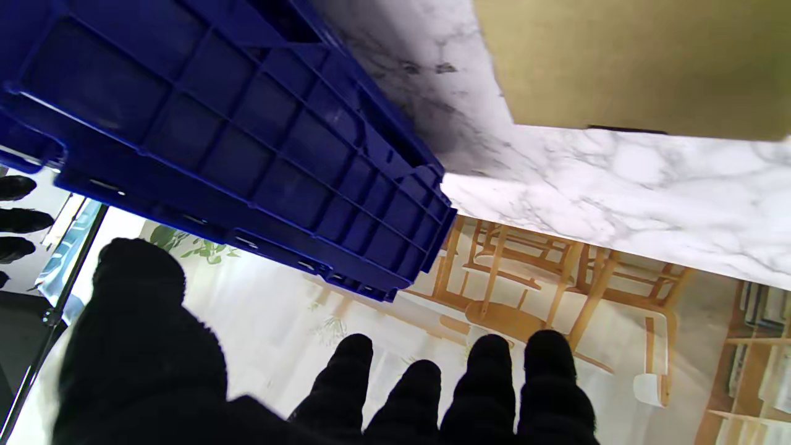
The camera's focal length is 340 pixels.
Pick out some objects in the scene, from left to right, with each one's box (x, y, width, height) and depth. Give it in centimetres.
- blue plastic crate: [0, 0, 455, 300]; 15.8 cm
- green plant: [149, 224, 90, 41]; 90.8 cm
- wooden chair: [463, 221, 120, 105]; 64.9 cm
- wooden chair: [464, 221, 149, 153]; 64.3 cm
- cardboard box: [475, 0, 316, 140]; 10.4 cm
- wooden chair: [569, 245, 124, 161]; 61.5 cm
- wooden bookshelf: [695, 282, 96, 163]; 49.2 cm

